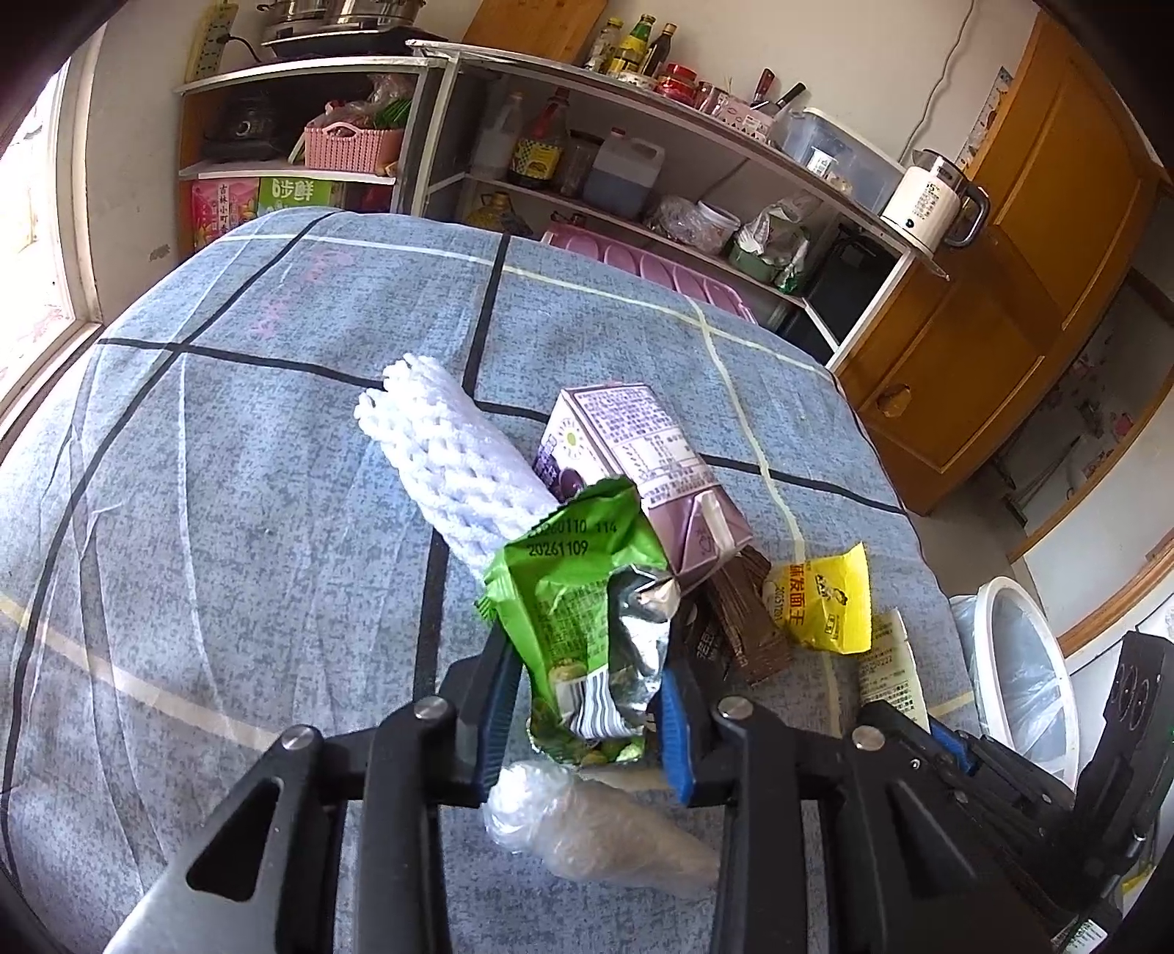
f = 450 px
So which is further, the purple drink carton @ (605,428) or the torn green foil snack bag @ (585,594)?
The purple drink carton

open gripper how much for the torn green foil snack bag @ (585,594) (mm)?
Around 40 mm

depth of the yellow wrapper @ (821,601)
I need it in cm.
Around 15.5 cm

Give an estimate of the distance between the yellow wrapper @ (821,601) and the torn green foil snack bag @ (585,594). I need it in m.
Around 0.107 m

